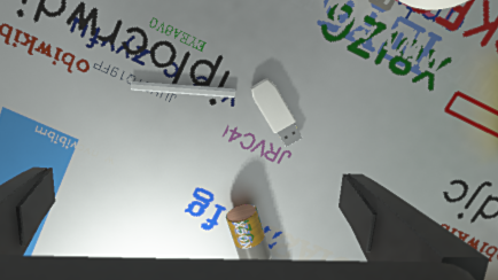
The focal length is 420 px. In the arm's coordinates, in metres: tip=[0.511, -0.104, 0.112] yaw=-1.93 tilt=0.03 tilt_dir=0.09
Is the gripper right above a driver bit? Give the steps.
Driver bit: pixel (183, 89)
Where the gripper would land: (202, 108)
Error right in the picture: about -0.011 m
Error up in the picture: about 0.013 m
Picture right, in the arm's axes = (cos(yaw), sin(yaw)) = (cos(-1.93), sin(-1.93)) = (-0.352, -0.936)
Picture up, in the arm's axes = (-sin(yaw), cos(yaw)) = (0.936, -0.352)
Move = error right * picture right + error up * picture up = -0.011 * (-0.352, -0.936) + 0.013 * (0.936, -0.352) = (0.016, 0.006) m
Goal = tip + move = (0.511, -0.104) + (0.016, 0.006) = (0.527, -0.098) m
Distance to move = sqrt(0.016^2 + 0.006^2) = 0.017 m
Lined up (within 0.02 m)? 0.017 < 0.02, so yes
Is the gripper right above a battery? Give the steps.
Battery: pixel (248, 233)
Where the gripper would land: (202, 108)
Error right in the picture: about 0.030 m
Error up in the picture: about -0.075 m
Picture right, in the arm's axes = (cos(yaw), sin(yaw)) = (cos(-1.93), sin(-1.93)) = (-0.352, -0.936)
Picture up, in the arm's axes = (-sin(yaw), cos(yaw)) = (0.936, -0.352)
Move = error right * picture right + error up * picture up = 0.030 * (-0.352, -0.936) + (-0.075) * (0.936, -0.352) = (-0.081, -0.002) m
Goal = tip + move = (0.511, -0.104) + (-0.081, -0.002) = (0.430, -0.106) m
Distance to move = sqrt((-0.081)^2 + (-0.002)^2) = 0.081 m
Lined up (within 0.02 m)? 0.081 >= 0.02, so no
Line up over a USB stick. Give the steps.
USB stick: pixel (275, 111)
Where the gripper would land: (202, 108)
Error right in the picture: about 0.045 m
Error up in the picture: about 0.001 m
Picture right, in the arm's axes = (cos(yaw), sin(yaw)) = (cos(-1.93), sin(-1.93)) = (-0.352, -0.936)
Picture up, in the arm's axes = (-sin(yaw), cos(yaw)) = (0.936, -0.352)
Move = error right * picture right + error up * picture up = 0.045 * (-0.352, -0.936) + 0.001 * (0.936, -0.352) = (-0.015, -0.042) m
Goal = tip + move = (0.511, -0.104) + (-0.015, -0.042) = (0.496, -0.146) m
Distance to move = sqrt((-0.015)^2 + (-0.042)^2) = 0.045 m
Lined up already (within 0.02 m)? 0.045 >= 0.02, so no
